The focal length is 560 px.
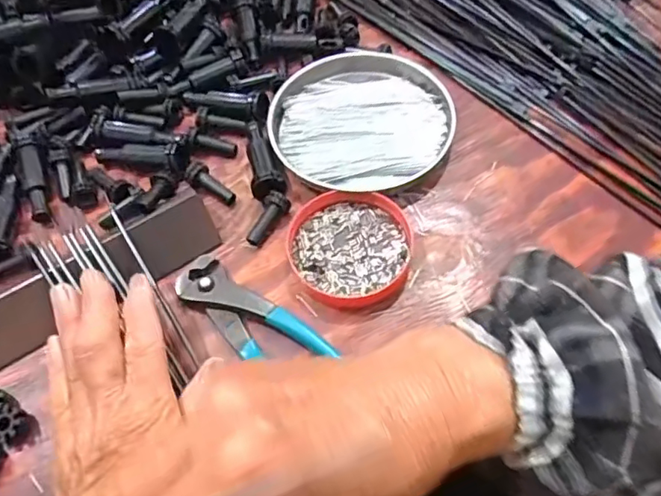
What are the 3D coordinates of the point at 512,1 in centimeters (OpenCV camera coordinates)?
(15.2, -20.4, 45.9)

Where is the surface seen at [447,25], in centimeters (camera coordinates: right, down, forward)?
(10.0, -19.0, 47.2)

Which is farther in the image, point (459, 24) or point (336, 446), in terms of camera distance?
point (459, 24)

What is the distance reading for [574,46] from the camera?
430mm

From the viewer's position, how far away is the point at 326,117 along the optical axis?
0.423m

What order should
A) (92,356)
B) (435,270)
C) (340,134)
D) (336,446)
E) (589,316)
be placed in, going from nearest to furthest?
(336,446) < (589,316) < (92,356) < (435,270) < (340,134)

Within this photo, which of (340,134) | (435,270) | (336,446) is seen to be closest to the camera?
(336,446)

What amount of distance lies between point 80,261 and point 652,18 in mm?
462

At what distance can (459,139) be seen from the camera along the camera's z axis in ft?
1.352

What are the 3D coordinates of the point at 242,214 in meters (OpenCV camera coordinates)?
(-0.062, -0.024, 0.396)

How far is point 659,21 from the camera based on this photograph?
0.437 meters

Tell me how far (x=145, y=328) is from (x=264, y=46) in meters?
0.257

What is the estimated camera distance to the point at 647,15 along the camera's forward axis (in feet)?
1.432

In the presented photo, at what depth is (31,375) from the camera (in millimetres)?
350

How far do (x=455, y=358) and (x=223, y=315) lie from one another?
0.602 ft

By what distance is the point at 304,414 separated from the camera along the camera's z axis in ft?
0.572

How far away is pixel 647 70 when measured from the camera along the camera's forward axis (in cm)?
41.6

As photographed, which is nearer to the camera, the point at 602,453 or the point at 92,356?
the point at 602,453

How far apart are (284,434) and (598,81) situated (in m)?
0.380

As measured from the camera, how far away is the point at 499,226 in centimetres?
37.8

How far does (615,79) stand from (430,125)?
0.482 ft

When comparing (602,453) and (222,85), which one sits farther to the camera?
(222,85)

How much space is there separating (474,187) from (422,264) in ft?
0.253
